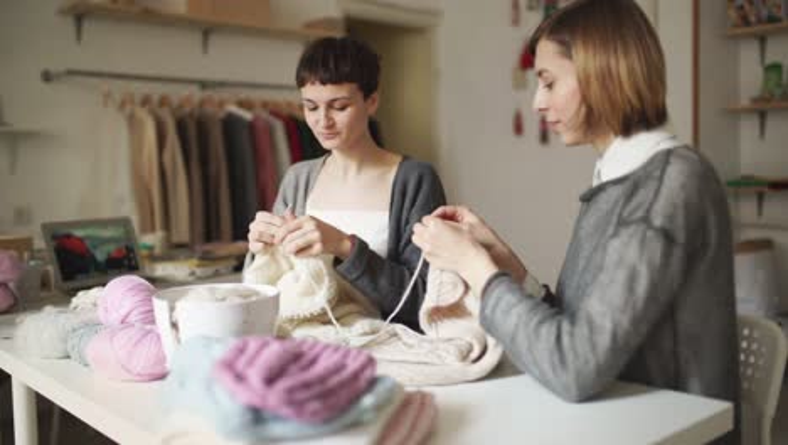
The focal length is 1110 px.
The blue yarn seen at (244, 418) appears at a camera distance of 144.7 centimeters.
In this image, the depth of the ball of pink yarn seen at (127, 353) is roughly 179.9 centimeters.
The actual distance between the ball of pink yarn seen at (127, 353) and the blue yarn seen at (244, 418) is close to 42.7 centimeters.
